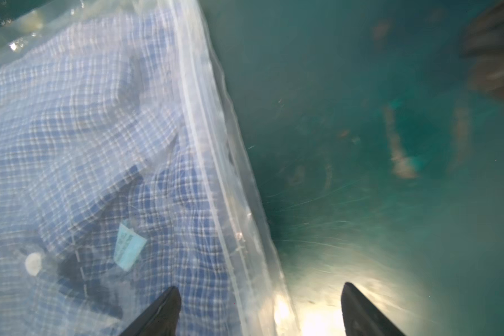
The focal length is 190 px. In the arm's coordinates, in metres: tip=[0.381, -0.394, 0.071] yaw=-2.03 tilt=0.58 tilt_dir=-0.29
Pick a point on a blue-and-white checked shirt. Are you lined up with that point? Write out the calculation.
Blue-and-white checked shirt: at (95, 130)
Going straight down, the gripper lands at: (267, 247)
Error right in the picture ≈ -0.138 m
Error up in the picture ≈ 0.088 m
Picture right, in the arm's axes = (cos(yaw), sin(yaw)) = (cos(-2.03), sin(-2.03)) = (-0.443, -0.896)
Picture up, in the arm's axes = (-sin(yaw), cos(yaw)) = (0.896, -0.443)
Move = error right × picture right + error up × picture up = -0.138 × (-0.443, -0.896) + 0.088 × (0.896, -0.443) = (0.140, 0.085) m
Goal = tip + move = (0.381, -0.394) + (0.140, 0.085) = (0.521, -0.309) m
Distance to move = √(0.140² + 0.085²) = 0.164 m
Lined up (within 0.02 m)? 0.164 ≥ 0.02, so no
